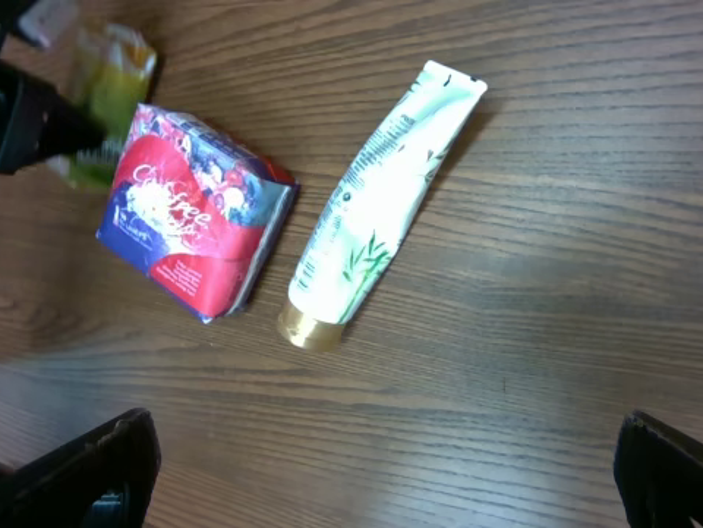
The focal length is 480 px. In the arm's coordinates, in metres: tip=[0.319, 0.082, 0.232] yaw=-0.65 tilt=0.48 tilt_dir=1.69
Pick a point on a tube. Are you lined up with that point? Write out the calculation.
Tube: at (377, 198)
Where the gripper would land: (506, 283)
Offset right in the image ≈ -0.079 m
Offset up in the image ≈ 0.056 m
Image right, in the arm's axes = (cos(yaw), sin(yaw)) = (cos(-0.65), sin(-0.65)) = (0.796, -0.605)
Image up, in the arm's axes = (-sin(yaw), cos(yaw)) = (0.605, 0.796)
Move = offset right · image right + offset up · image up = -0.079 · (0.796, -0.605) + 0.056 · (0.605, 0.796) = (-0.029, 0.092) m
Goal = tip + move = (0.319, 0.082) + (-0.029, 0.092) = (0.290, 0.174) m
Distance to move = √((-0.029)² + 0.092²) = 0.096 m
Lined up (within 0.02 m)? 0.096 ≥ 0.02, so no
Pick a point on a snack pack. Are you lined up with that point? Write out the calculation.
Snack pack: at (201, 197)
Where the gripper would land: (506, 283)
Offset right in the image ≈ -0.206 m
Offset up in the image ≈ 0.057 m
Image right, in the arm's axes = (cos(yaw), sin(yaw)) = (cos(-0.65), sin(-0.65)) = (0.796, -0.605)
Image up, in the arm's axes = (-sin(yaw), cos(yaw)) = (0.605, 0.796)
Move = offset right · image right + offset up · image up = -0.206 · (0.796, -0.605) + 0.057 · (0.605, 0.796) = (-0.129, 0.170) m
Goal = tip + move = (0.319, 0.082) + (-0.129, 0.170) = (0.190, 0.252) m
Distance to move = √((-0.129)² + 0.170²) = 0.213 m
Lined up (within 0.02 m)? 0.213 ≥ 0.02, so no
